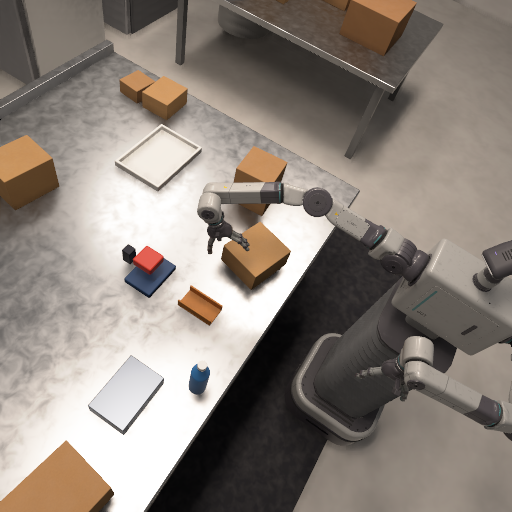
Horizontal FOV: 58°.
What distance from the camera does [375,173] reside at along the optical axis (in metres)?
3.792

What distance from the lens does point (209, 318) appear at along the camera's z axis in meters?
1.841

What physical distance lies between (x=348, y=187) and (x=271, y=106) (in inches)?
75.09

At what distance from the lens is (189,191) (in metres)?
2.202

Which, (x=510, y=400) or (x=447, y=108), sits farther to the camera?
(x=447, y=108)

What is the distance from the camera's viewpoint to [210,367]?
1.738 m

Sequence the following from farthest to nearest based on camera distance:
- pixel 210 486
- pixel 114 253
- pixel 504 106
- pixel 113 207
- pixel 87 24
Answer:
pixel 504 106 → pixel 87 24 → pixel 210 486 → pixel 113 207 → pixel 114 253

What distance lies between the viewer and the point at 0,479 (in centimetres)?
141.7

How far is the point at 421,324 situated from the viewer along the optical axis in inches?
66.23

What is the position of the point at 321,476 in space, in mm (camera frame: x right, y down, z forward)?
(344, 1159, 2400)

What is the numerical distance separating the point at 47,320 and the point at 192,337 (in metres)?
0.547

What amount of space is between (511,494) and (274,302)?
72.42 inches

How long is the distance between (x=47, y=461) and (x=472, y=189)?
374.4cm

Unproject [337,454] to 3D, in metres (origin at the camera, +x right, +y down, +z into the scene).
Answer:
(0.442, 1.077, 2.477)

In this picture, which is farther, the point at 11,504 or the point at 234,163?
the point at 234,163

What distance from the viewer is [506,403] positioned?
125.2cm

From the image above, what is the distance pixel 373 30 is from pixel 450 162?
4.645 feet

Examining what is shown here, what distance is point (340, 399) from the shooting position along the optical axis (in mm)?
2250

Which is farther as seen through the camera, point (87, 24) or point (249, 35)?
point (249, 35)

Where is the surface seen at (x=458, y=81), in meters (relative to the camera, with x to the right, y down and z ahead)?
(2.144, -1.847, 4.835)

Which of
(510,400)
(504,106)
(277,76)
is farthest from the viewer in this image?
(504,106)

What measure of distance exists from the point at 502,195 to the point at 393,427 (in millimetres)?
2403

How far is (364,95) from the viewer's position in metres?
4.380
